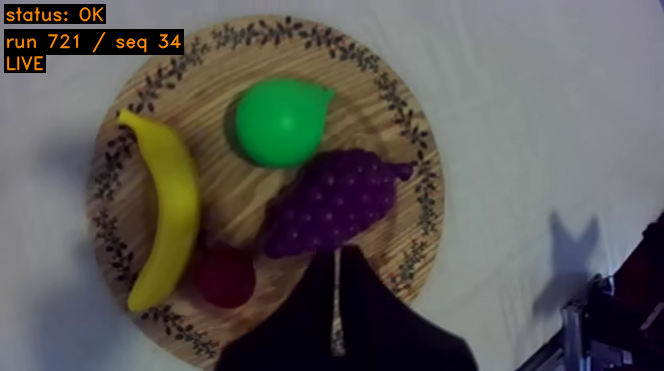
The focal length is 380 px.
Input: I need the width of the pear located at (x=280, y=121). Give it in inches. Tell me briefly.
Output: Best guess: 2.7 inches.
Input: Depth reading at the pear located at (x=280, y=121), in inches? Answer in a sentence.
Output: Its depth is about 10.8 inches.
